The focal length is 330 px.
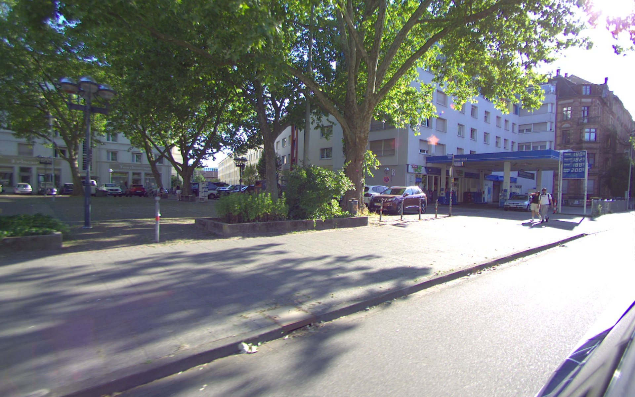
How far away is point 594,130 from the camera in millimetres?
47133

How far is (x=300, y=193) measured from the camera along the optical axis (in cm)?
1130

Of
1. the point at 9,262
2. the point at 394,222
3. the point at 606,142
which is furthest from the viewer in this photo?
the point at 606,142

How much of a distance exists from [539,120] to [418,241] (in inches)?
2133

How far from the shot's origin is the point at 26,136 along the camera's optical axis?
3958cm

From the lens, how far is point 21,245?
5899 millimetres

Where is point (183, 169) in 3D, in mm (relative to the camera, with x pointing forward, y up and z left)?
(33119, 2417, 13132)

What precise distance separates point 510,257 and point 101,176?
5781 centimetres

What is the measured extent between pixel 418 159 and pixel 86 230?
30444mm

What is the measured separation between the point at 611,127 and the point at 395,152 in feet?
141

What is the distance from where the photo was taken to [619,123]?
60.7 meters

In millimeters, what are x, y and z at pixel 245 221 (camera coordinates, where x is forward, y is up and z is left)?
(9731, -753, 1997)

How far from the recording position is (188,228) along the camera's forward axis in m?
9.40

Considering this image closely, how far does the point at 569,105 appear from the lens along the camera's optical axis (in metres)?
49.2

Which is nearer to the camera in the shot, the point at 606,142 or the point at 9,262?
the point at 9,262

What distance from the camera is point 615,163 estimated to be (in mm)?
46057

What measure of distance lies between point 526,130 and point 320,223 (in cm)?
5426

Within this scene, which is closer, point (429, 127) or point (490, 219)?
point (490, 219)

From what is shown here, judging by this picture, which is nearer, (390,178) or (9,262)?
(9,262)

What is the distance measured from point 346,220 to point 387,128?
2459cm

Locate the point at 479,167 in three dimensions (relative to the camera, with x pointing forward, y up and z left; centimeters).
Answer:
(4198, 340, -2123)

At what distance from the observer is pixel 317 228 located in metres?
10.6

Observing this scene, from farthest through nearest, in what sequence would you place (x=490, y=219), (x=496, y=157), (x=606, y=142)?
(x=606, y=142) > (x=496, y=157) > (x=490, y=219)
